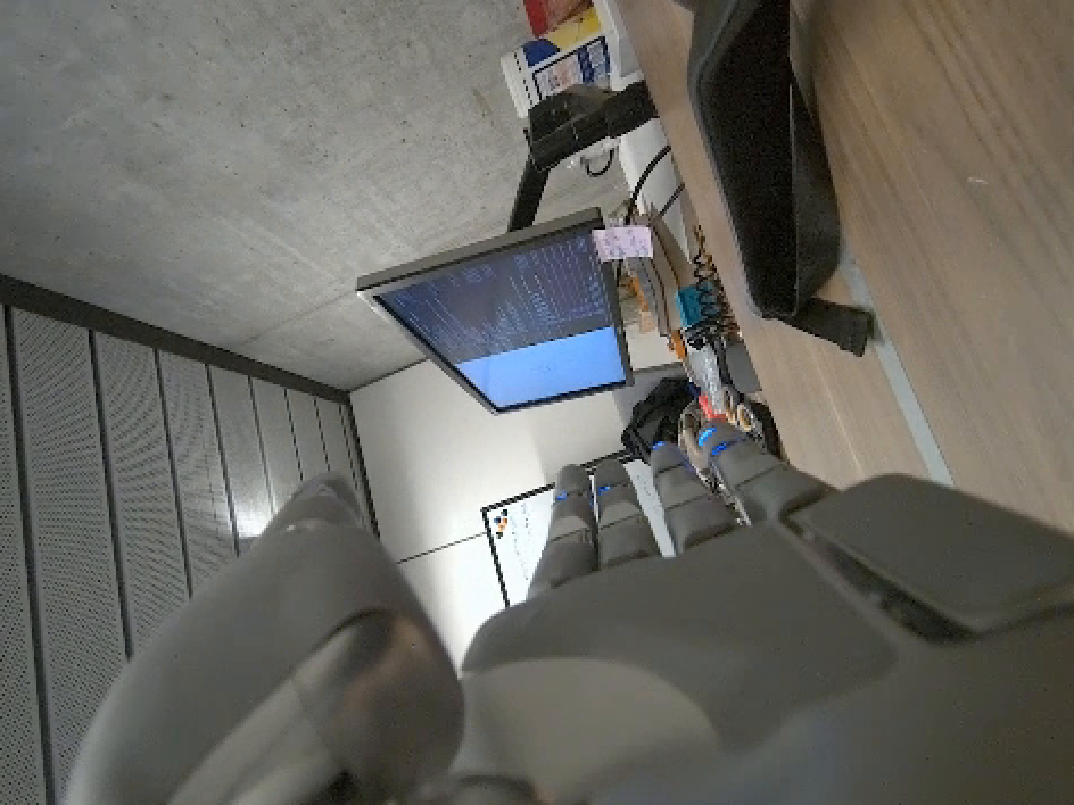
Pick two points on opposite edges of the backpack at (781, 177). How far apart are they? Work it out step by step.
Actual size ~ 6.0 cm
Edges: (721, 193), (829, 166)
Size in the image = sqrt((829 - 721)**2 + (193 - 166)**2) = 111 px
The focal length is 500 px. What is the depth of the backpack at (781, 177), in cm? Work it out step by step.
Distance = focal length * actual size / size in the image = 500 * 6.0 / 111 = 27.0 cm
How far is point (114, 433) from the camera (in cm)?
147.8
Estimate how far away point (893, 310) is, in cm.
25.3
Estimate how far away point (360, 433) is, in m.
2.684
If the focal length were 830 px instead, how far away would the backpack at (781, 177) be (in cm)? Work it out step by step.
Distance = focal length * actual size / size in the image = 830 * 6.0 / 111 = 44.9 cm
